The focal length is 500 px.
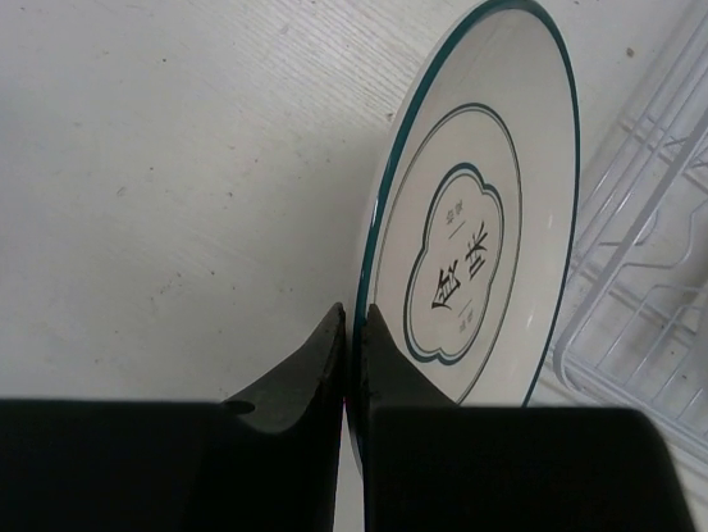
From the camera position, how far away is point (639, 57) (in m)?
0.361

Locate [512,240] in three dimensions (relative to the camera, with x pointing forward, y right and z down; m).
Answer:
(0.220, 0.071, -0.011)

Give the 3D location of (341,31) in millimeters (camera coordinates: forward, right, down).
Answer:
(336, -9, -158)

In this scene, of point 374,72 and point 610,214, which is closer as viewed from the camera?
point 374,72

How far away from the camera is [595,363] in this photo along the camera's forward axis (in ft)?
1.306

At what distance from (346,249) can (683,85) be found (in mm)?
288

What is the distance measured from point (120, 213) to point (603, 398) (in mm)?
396

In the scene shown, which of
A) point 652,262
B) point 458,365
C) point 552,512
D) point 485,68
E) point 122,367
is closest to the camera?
point 552,512

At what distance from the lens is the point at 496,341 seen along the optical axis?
22.9cm

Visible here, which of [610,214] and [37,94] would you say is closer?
[37,94]

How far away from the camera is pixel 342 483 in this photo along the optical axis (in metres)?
0.052

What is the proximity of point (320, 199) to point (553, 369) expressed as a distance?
0.230 meters

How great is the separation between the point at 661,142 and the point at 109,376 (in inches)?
17.48

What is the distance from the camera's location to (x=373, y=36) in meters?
0.339

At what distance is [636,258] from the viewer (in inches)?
15.24

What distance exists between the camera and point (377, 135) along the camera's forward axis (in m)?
0.350

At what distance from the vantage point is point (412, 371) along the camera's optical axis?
9.6 centimetres

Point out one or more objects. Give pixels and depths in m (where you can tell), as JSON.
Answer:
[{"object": "white plate", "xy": [479, 190], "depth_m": 0.191}, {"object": "white wire dish rack", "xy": [652, 254]}]
